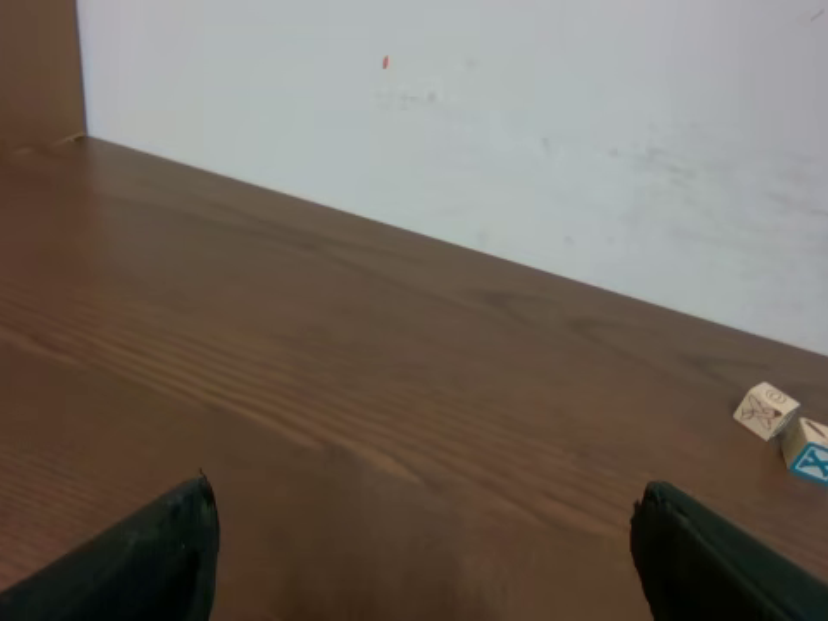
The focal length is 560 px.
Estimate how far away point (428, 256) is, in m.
0.59
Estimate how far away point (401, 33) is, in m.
0.54
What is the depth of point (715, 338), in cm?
56.6
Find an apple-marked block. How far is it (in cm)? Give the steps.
Location: (766, 407)
Edge pixels: (751, 431), (779, 391)
Apparent size = √((779 - 751)² + (431 - 391)²) = 49 px
Real size ≈ 3.7 cm
Depth = focal length · real size / apparent size = 560 · 3.7 / 49 = 42.3 cm
